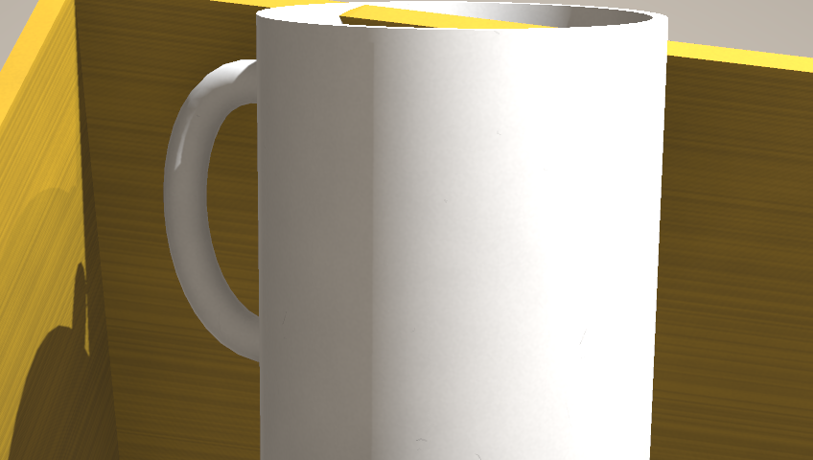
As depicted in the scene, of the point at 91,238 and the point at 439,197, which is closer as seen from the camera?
the point at 439,197

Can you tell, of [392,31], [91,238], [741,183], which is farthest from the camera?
[91,238]

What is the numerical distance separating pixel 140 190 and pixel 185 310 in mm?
41

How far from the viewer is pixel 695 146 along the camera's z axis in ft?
1.192

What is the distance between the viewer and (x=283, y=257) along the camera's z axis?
31.0 cm

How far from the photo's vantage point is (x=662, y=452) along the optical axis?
0.434m

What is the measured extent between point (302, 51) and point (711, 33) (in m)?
2.052

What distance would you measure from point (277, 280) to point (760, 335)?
145mm

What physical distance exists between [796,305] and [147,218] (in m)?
0.163

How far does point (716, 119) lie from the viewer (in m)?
0.358

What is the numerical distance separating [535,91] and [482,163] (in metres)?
0.016

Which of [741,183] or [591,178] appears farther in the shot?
[741,183]

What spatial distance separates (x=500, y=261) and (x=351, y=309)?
30 mm

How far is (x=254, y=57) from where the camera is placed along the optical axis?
36.2 cm

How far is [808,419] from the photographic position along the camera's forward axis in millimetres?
418

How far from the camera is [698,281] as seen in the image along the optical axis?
1.281 feet

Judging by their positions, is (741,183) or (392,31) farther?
(741,183)

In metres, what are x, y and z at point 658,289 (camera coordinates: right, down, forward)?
(0.063, 0.015, 0.394)

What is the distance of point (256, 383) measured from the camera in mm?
435

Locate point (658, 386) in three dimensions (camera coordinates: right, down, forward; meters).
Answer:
(0.066, 0.041, 0.417)

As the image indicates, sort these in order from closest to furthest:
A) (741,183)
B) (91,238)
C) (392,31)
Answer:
(392,31), (741,183), (91,238)

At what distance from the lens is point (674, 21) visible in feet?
7.537

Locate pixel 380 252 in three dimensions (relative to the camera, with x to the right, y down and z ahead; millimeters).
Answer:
(-5, 4, 294)
